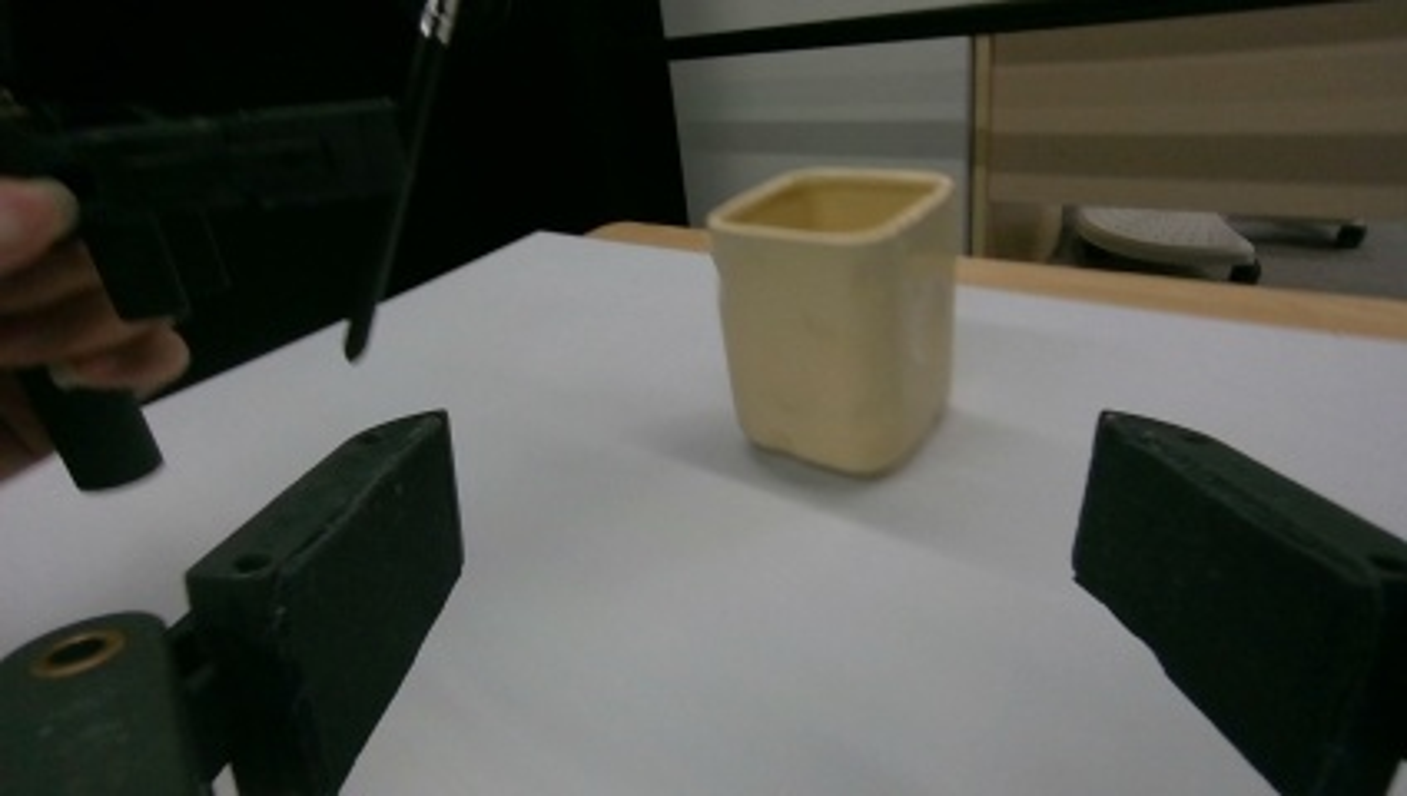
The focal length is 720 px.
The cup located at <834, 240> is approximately 9.5 cm in width.
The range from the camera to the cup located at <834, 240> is 25.1 cm.
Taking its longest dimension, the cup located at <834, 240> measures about 13.4 cm.
